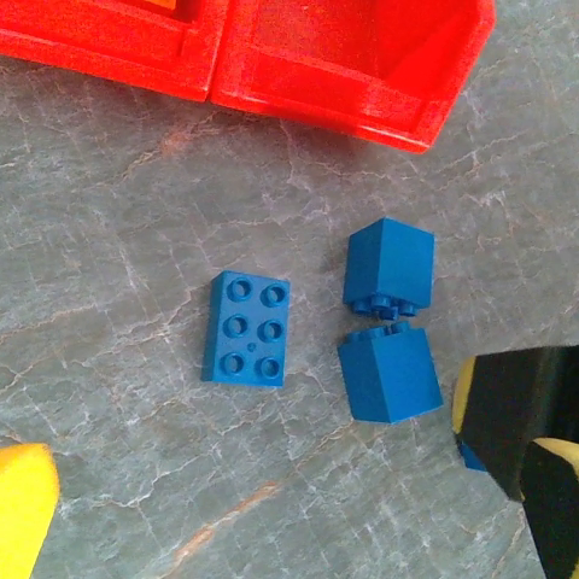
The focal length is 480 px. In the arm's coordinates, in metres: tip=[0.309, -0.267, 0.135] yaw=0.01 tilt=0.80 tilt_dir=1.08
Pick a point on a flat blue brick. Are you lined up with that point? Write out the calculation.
Flat blue brick: pixel (249, 328)
Spot straight below the gripper: (160, 432)
Offset right in the picture ≈ 0.030 m
Offset up in the picture ≈ 0.043 m
Picture right, in the arm's axes = (cos(yaw), sin(yaw)) = (cos(0.01), sin(0.01)) = (1.000, 0.010)
Picture up, in the arm's axes = (-sin(yaw), cos(yaw)) = (-0.010, 1.000)
Move = offset right * picture right + offset up * picture up = 0.030 * (1.000, 0.010) + 0.043 * (-0.010, 1.000) = (0.030, 0.043) m
Goal = tip + move = (0.309, -0.267) + (0.030, 0.043) = (0.339, -0.224) m
Distance to move = sqrt(0.030^2 + 0.043^2) = 0.052 m
Lined up (within 0.02 m)? 0.052 >= 0.02, so no
